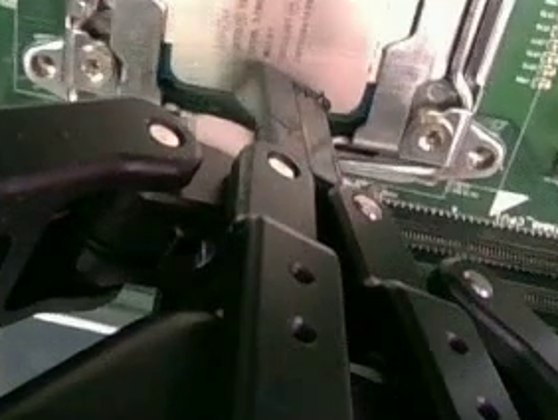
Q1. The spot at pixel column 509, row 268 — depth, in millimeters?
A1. I'd say 183 mm.

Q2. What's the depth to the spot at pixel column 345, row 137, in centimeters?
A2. I'd say 16.6 cm.

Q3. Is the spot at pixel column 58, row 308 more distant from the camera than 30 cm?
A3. no

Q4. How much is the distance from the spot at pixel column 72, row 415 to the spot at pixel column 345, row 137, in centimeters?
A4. Approximately 10.5 cm.

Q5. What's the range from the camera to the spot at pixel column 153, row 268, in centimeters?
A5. I'd estimate 11.5 cm.

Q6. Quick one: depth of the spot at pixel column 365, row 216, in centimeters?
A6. Around 12.9 cm.

